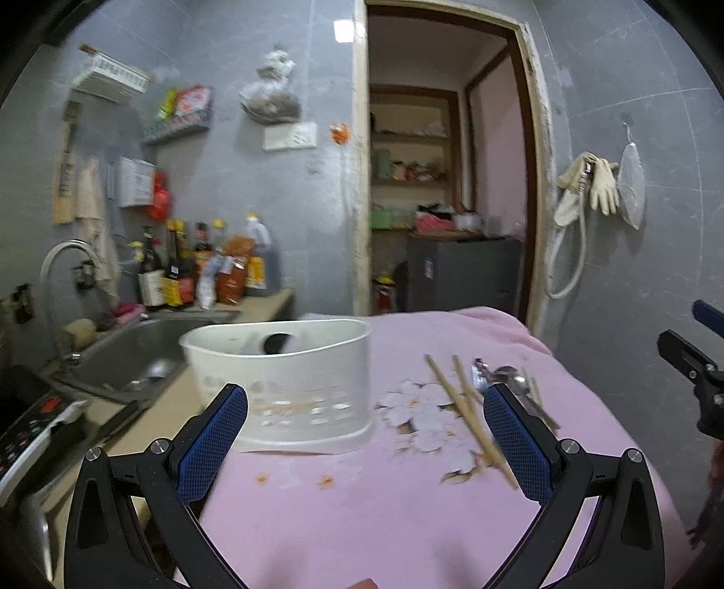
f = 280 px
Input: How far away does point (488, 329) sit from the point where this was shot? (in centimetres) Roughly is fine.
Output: ~51 cm
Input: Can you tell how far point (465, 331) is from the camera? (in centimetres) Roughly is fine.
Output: ~52 cm
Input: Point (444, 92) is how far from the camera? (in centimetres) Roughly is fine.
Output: ~169 cm
